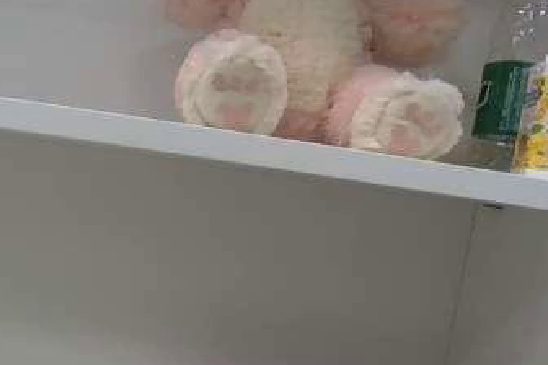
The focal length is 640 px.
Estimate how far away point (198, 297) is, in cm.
62.6
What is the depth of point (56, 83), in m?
0.601
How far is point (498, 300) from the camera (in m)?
0.538
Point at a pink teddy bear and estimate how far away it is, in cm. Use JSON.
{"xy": [302, 2], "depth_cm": 47.4}
